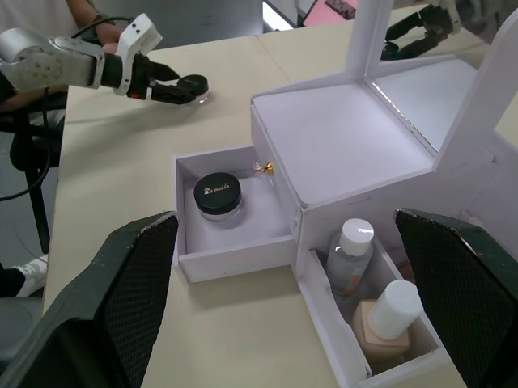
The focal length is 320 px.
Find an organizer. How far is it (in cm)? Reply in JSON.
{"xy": [350, 155], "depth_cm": 28.2}
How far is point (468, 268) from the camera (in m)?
0.07
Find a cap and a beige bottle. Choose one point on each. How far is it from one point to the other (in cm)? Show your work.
Cap: at (398, 307), depth ≈ 20.3 cm
Beige bottle: at (380, 323), depth ≈ 22.2 cm
Gap across the image ≈ 1.9 cm
Depth gap = 22.2 − 20.3 = 1.9 cm
Straight-line distance = √(gap across the image² + depth gap²) = √(1.9² + 1.9²) = 2.7 cm
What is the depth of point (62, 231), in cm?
39.9
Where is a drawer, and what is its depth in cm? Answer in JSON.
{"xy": [382, 267], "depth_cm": 27.2}
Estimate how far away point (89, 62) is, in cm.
43.5
